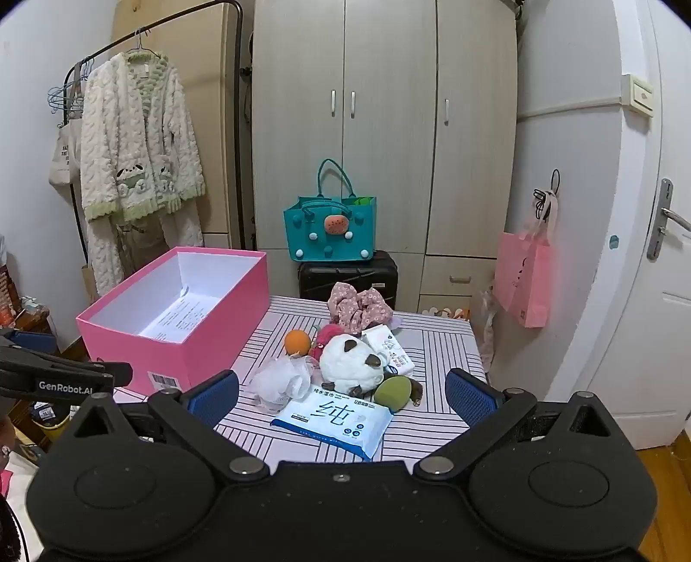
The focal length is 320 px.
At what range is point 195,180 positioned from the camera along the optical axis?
115.0 centimetres

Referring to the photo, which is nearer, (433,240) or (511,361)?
(511,361)

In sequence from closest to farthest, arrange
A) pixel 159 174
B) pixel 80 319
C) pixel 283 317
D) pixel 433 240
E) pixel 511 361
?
pixel 80 319 < pixel 283 317 < pixel 159 174 < pixel 511 361 < pixel 433 240

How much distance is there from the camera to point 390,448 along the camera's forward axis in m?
0.335

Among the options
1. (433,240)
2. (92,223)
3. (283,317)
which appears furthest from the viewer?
(433,240)

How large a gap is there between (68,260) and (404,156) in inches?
65.04

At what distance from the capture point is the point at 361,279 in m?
1.118

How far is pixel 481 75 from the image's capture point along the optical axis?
931 millimetres

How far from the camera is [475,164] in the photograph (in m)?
1.113

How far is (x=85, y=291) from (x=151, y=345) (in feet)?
4.981

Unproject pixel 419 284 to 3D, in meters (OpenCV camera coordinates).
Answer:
(0.344, -0.065, 1.372)

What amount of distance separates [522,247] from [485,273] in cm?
39.4

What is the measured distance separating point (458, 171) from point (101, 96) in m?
1.333

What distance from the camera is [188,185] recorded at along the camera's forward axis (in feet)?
3.731

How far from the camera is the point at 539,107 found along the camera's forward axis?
86.6cm

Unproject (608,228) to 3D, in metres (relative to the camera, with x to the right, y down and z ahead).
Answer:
(0.650, -0.172, 0.560)

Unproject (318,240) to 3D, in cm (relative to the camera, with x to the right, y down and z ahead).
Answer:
(-7.3, -20.3, 109.3)

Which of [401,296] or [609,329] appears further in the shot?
[401,296]

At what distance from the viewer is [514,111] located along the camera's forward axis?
38.88 inches

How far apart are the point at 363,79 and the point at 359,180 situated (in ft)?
1.329

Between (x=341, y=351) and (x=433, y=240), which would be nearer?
(x=341, y=351)

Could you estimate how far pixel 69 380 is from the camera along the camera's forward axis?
0.130 metres

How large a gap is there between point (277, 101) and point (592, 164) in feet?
3.522
